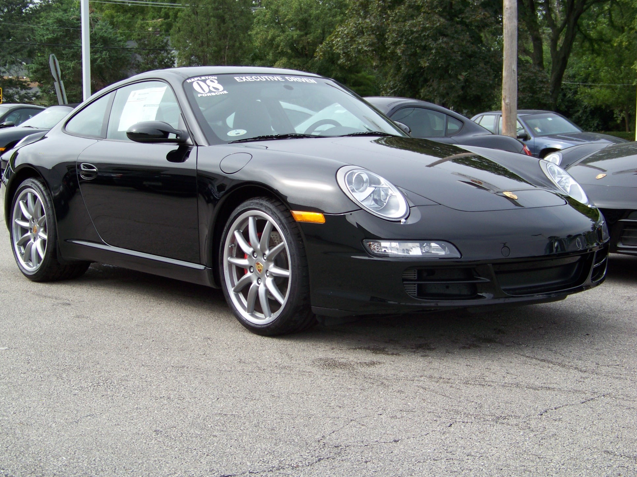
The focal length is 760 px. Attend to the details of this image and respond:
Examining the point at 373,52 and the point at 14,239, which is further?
the point at 373,52

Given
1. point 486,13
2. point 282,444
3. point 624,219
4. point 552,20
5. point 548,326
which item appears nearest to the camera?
point 282,444

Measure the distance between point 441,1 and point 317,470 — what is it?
2525 cm

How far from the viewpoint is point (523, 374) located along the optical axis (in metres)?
3.13

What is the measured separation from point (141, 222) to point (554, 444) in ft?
8.80

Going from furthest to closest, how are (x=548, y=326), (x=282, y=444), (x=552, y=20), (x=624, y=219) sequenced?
(x=552, y=20) > (x=624, y=219) > (x=548, y=326) > (x=282, y=444)

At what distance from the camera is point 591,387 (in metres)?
2.97

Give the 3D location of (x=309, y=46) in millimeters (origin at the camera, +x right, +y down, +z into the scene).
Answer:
(-637, -14214, 56421)

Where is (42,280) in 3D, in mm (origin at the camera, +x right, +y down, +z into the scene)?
(-1882, 285, 5173)

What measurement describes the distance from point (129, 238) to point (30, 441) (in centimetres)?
202

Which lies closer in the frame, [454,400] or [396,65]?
[454,400]

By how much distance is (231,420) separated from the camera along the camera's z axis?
2.67 m

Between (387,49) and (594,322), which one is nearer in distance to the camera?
(594,322)

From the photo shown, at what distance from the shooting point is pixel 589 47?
41.3m

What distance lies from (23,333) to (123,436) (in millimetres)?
1618

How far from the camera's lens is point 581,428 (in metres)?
2.56

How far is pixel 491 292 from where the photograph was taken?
3307mm

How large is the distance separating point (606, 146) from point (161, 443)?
539cm

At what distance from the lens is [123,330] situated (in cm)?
393

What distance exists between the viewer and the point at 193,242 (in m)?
4.01

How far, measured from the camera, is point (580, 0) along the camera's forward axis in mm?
33395

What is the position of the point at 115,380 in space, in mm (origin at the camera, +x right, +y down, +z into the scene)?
(-836, 587, 3121)

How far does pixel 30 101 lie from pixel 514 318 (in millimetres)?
59339
